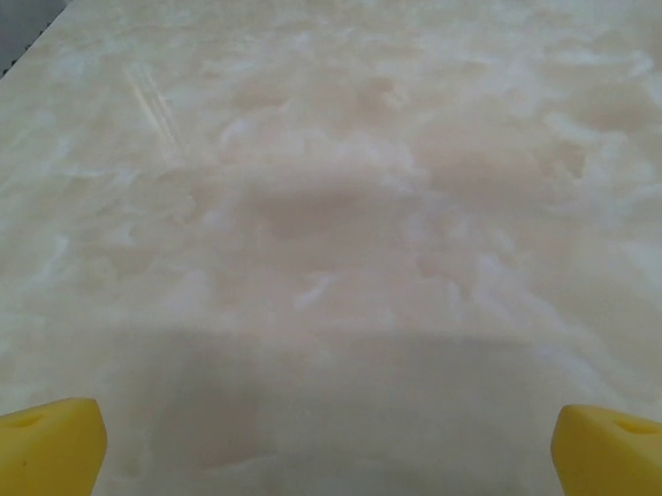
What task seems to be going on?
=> No clear task; nothing is being gripped
Give me the depth of the bare counter at (343, 211). Give it in cm. Number only.
=> 18.9
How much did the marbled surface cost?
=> Can't tell from the photo
I'd like the distance from the camera to pixel (172, 85). Give it in cm. Number only.
=> 26.0
Pixel (313, 221) is further than pixel (162, 407) by how much (cm)? Number only.
=> 4.1
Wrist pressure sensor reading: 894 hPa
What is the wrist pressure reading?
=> 894 hPa
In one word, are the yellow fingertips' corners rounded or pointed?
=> Rounded
